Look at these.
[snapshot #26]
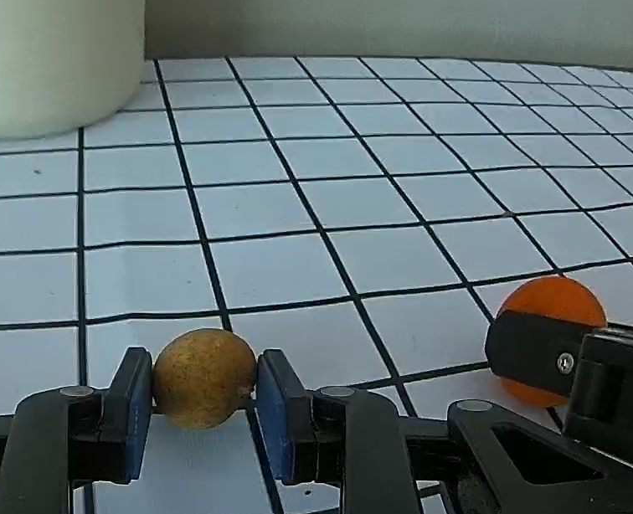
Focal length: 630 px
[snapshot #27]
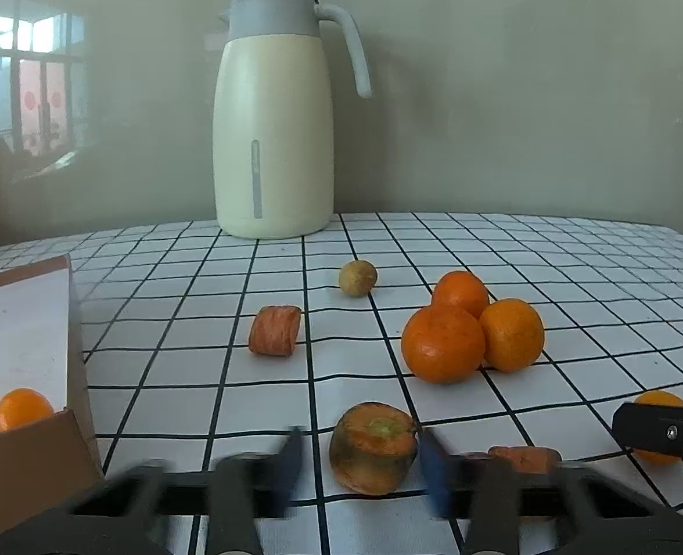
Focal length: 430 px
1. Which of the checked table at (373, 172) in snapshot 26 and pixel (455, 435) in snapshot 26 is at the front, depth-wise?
Pixel (455, 435) in snapshot 26.
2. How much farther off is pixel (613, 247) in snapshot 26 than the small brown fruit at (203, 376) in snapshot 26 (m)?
Roughly 0.135 m.
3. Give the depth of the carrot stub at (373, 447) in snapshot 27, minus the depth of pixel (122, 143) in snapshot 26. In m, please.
-0.156 m.
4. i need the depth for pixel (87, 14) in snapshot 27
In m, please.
Roughly 0.445 m.
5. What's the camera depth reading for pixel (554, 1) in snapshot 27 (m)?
Roughly 0.489 m.
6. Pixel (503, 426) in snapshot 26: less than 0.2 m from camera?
Yep.
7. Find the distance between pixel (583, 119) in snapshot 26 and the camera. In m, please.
Roughly 0.391 m.
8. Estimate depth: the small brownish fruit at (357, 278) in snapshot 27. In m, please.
Roughly 0.302 m.
